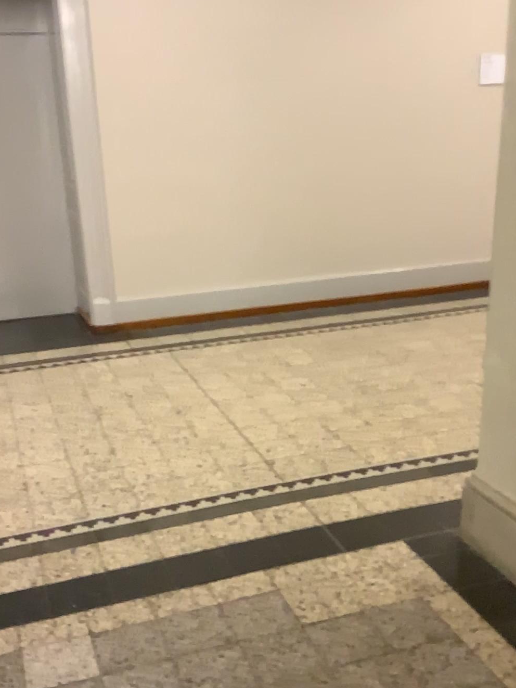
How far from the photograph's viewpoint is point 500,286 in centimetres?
257

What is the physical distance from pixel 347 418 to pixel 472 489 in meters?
1.20

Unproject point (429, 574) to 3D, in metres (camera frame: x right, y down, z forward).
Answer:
(0.56, 0.75, 2.65)

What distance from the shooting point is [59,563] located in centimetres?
278

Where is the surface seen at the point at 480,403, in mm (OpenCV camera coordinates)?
(750, 201, 2774)

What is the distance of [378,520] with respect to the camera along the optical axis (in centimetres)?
301

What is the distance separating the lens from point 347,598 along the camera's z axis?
2540mm

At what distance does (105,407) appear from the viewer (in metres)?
4.24

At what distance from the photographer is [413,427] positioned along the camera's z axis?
12.7ft

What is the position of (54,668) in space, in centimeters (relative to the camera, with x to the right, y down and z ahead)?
(-57, 90, 224)

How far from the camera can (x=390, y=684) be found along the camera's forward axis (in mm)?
2150

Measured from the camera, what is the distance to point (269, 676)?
2194mm

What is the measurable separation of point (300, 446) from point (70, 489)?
1028mm

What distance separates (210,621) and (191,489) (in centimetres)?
89

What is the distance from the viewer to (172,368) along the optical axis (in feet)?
15.8
